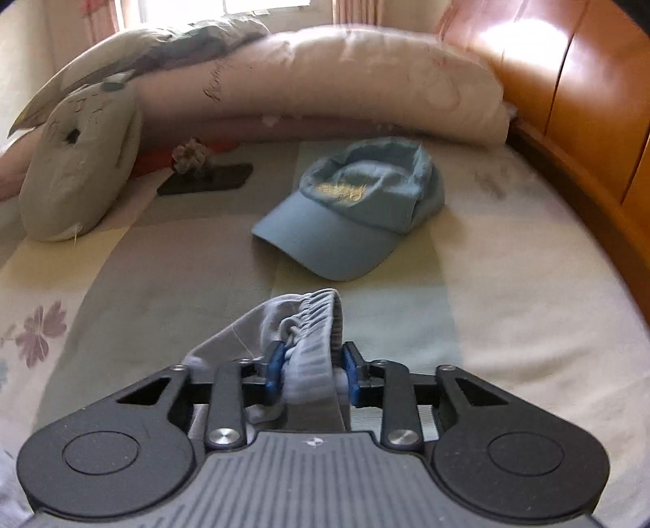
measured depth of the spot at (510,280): 11 inches
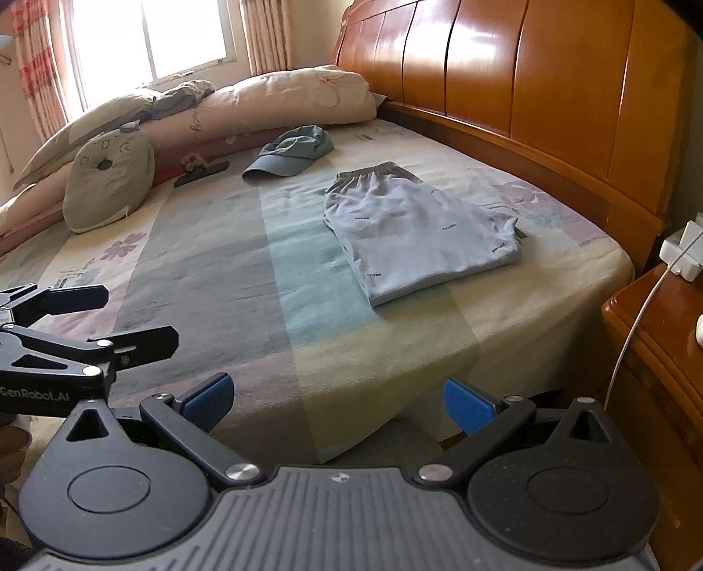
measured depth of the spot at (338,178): 21 inches
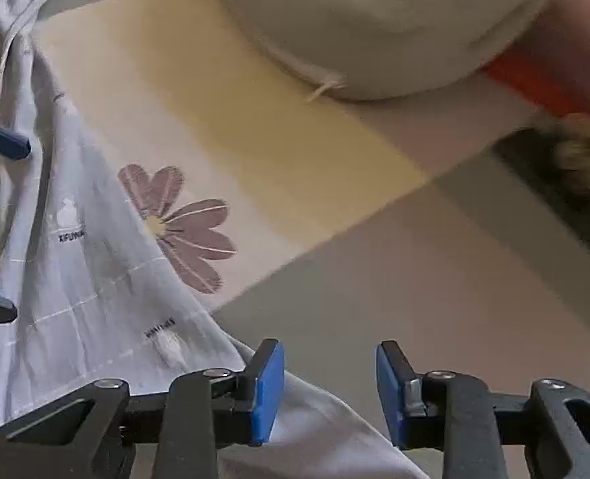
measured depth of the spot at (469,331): 11 inches
